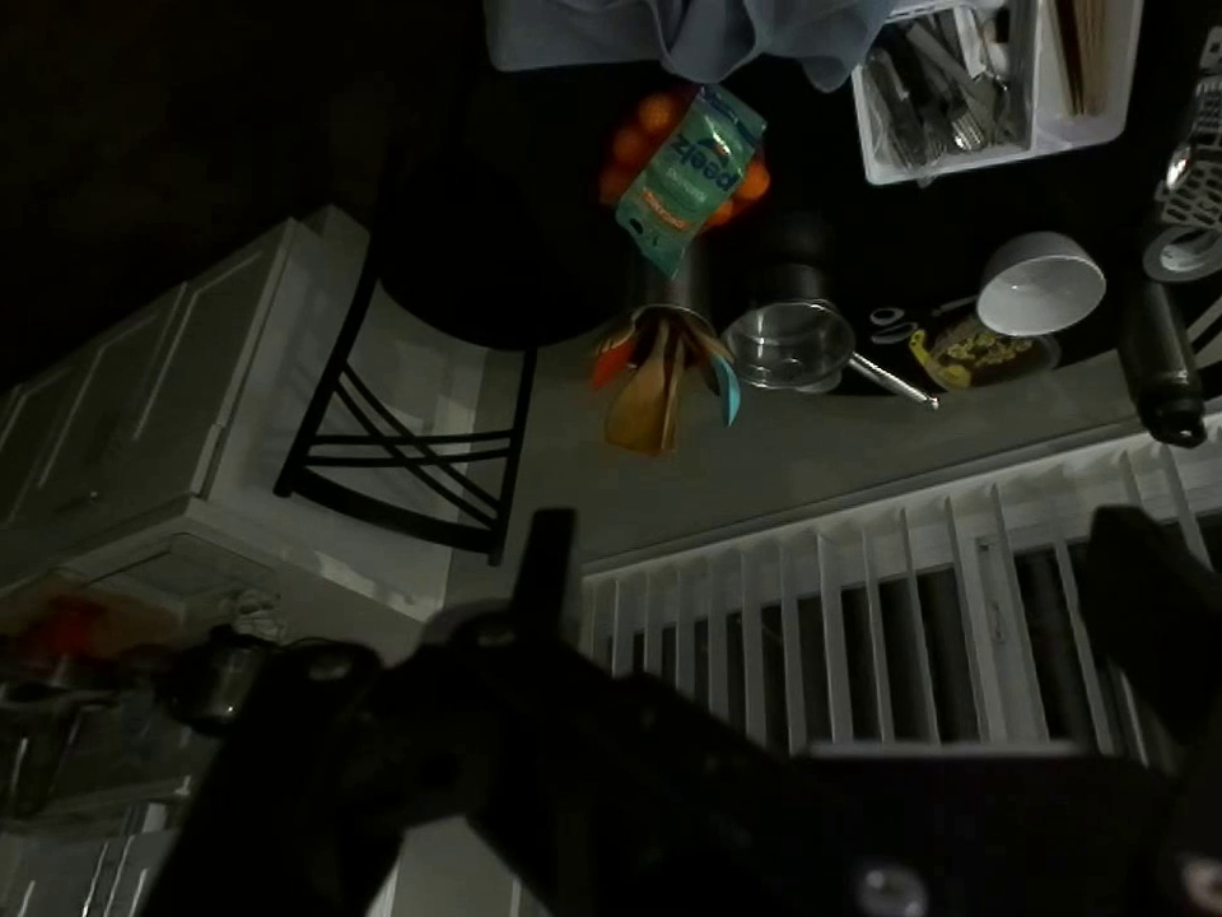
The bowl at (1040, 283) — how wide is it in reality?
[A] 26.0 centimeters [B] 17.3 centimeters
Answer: B
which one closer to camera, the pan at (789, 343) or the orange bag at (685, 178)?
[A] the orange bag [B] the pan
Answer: A
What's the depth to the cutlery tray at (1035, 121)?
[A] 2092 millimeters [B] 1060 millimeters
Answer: B
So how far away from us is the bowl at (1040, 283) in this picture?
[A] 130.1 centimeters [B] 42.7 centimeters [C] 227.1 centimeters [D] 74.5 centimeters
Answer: A
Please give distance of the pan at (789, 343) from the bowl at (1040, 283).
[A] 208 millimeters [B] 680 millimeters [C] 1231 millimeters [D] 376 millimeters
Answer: D
